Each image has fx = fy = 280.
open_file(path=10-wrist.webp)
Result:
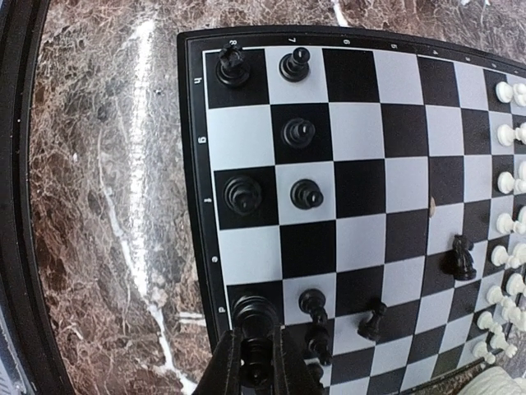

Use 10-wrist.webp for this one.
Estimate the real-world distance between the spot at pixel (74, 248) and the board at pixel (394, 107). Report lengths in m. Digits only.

0.218

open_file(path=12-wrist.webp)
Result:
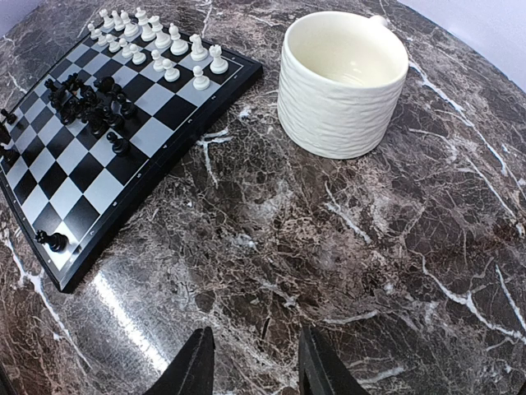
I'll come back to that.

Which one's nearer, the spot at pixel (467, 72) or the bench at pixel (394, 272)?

bench at pixel (394, 272)

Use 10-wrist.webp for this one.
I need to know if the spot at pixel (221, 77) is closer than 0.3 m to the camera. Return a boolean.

True

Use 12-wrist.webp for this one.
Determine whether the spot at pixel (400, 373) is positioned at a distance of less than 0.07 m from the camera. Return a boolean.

False

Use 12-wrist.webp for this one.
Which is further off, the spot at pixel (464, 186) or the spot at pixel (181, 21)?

spot at pixel (181, 21)

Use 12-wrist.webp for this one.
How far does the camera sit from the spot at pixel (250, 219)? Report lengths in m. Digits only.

0.220

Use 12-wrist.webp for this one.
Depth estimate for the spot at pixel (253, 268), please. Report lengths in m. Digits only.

0.207

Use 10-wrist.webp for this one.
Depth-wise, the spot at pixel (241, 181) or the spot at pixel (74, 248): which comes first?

spot at pixel (241, 181)

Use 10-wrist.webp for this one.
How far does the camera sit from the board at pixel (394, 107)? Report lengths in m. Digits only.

0.143

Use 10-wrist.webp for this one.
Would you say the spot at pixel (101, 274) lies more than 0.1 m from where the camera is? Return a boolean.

True

